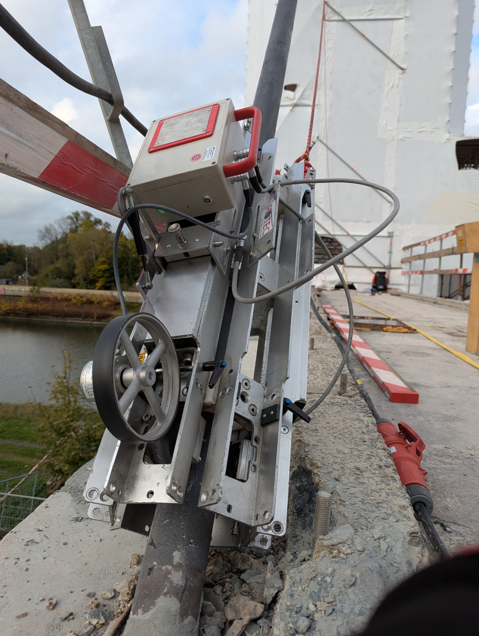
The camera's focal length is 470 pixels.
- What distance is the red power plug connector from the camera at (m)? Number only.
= 0.997
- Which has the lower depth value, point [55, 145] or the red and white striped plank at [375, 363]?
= point [55, 145]
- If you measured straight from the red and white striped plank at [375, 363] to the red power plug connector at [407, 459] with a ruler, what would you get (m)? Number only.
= 0.779
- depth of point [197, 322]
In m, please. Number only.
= 0.842
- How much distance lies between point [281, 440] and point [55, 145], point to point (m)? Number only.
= 0.635
